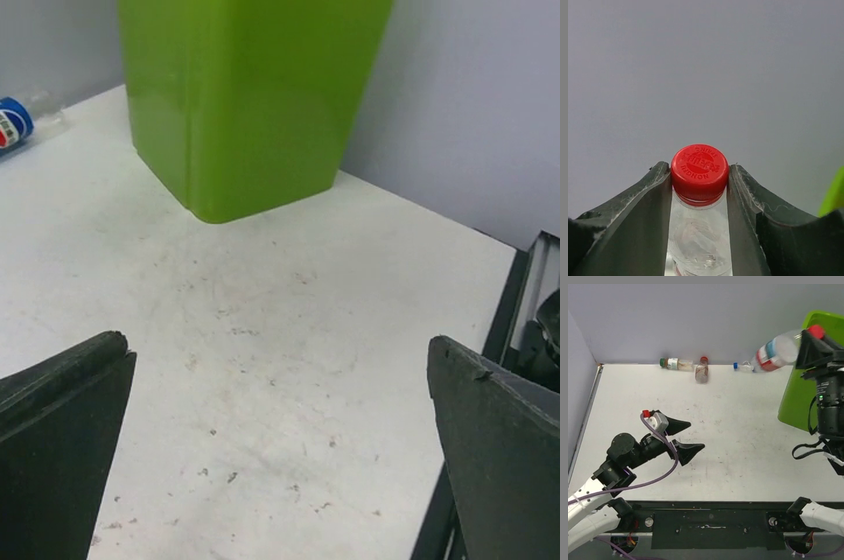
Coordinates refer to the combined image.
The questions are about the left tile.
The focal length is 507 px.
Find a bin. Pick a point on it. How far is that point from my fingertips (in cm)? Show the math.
Where the fingertips would meet: at (276, 343), depth ≈ 14.9 cm
Bin: at (252, 100), depth ≈ 53.7 cm
Forward = object depth − fingertip depth = 53.7 − 14.9 = 38.8 cm
Right of the fingertips ≈ -3.9 cm
Down from the fingertips ≈ -21.6 cm
Distance = √(forward² + right² + down²) = √(38.8² + (-3.9)² + (-21.6)²) = 44.6 cm
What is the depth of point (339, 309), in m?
0.581
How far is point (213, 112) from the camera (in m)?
0.534
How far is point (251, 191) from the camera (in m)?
0.643
